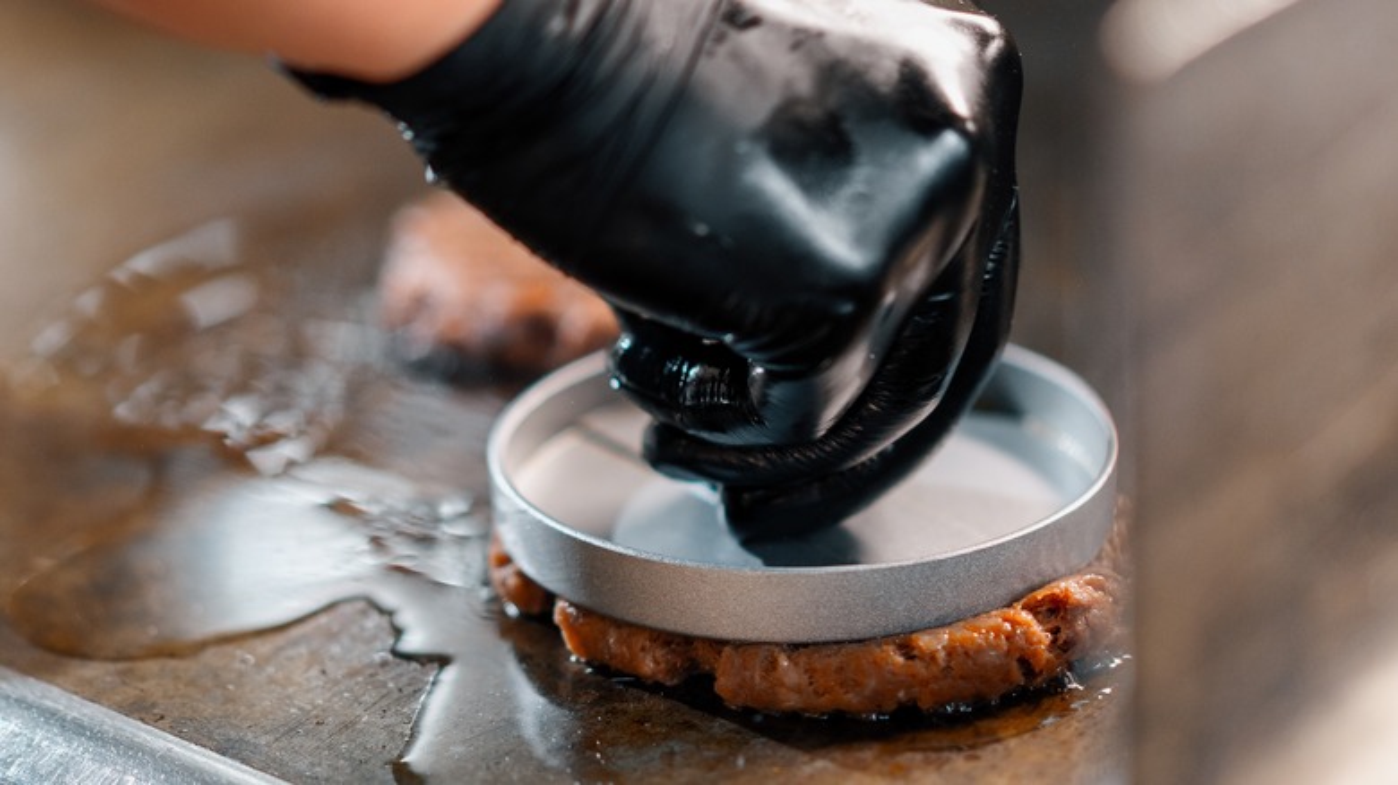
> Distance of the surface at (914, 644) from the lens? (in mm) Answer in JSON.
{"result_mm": 412}
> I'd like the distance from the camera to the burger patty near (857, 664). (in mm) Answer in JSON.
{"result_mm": 411}
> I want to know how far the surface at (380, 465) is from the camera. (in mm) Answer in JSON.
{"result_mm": 526}
